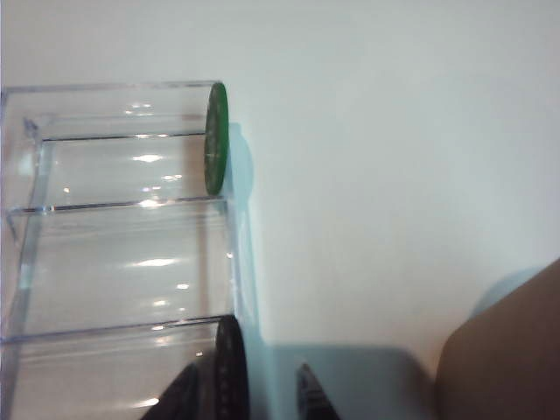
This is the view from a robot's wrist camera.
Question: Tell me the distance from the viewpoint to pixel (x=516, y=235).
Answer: 15.9 centimeters

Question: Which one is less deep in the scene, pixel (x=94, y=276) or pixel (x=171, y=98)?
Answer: pixel (x=94, y=276)

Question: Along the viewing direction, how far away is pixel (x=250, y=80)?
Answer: 18.4 centimeters

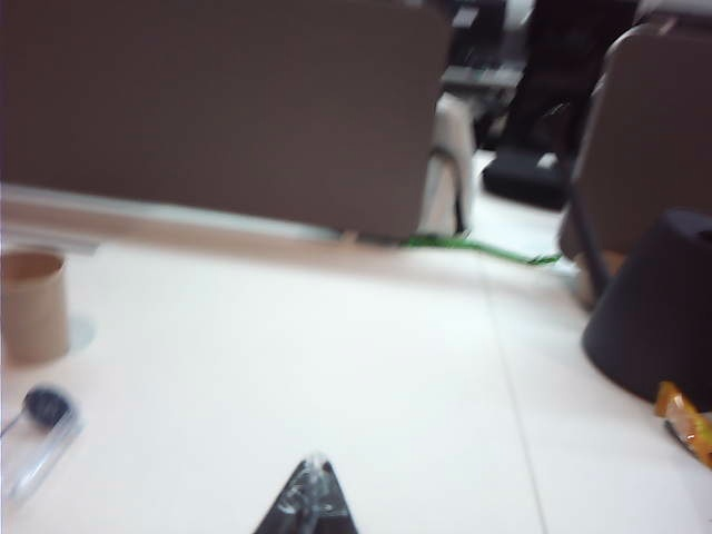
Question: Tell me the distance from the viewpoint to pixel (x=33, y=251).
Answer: 46.8 centimeters

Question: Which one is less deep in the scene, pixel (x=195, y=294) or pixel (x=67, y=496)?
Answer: pixel (x=67, y=496)

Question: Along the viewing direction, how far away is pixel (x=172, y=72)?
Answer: 67.8 centimeters

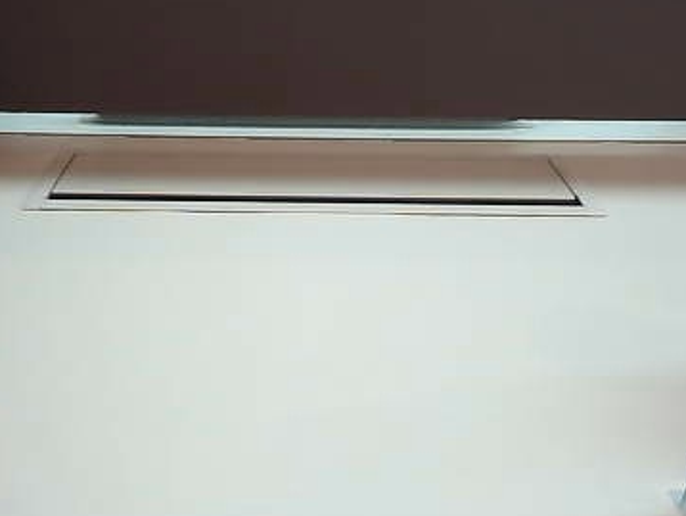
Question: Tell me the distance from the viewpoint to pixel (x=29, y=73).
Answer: 68.5 centimeters

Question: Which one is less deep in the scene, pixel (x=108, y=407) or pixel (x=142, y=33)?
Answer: pixel (x=108, y=407)

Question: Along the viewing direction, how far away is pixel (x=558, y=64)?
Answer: 70.2 centimeters

